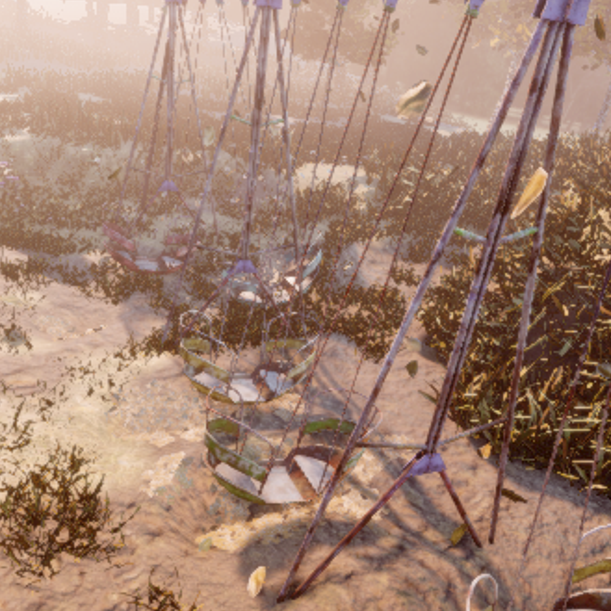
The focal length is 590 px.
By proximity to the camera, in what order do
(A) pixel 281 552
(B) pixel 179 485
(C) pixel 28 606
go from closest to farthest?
1. (C) pixel 28 606
2. (A) pixel 281 552
3. (B) pixel 179 485

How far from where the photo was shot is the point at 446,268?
684 inches

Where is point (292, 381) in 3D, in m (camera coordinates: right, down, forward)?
(-0.24, 1.41, 10.52)

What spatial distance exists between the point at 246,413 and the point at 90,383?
2.69 metres

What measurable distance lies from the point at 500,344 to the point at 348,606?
20.6 ft

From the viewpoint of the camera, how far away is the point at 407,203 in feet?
72.4

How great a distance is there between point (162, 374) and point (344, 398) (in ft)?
10.9

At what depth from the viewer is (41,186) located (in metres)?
19.8

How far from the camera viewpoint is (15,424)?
832 centimetres

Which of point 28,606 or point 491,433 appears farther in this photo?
point 491,433

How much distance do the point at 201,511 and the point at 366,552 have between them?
2370mm

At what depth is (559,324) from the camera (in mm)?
11647

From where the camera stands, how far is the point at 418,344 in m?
7.28

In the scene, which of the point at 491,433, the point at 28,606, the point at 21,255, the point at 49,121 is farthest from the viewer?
the point at 49,121

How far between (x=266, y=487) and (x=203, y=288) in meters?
7.75

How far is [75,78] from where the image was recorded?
138ft

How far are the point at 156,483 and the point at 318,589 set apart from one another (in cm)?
267

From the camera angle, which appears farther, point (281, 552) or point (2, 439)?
point (2, 439)

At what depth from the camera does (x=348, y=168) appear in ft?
84.2

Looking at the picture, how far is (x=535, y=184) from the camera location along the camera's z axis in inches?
148

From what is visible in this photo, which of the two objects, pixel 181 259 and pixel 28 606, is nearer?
pixel 28 606

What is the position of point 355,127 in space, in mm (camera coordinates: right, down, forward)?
(2882, -10165, 36326)

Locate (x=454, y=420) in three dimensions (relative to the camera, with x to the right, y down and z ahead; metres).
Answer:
(2.59, 2.06, 10.31)
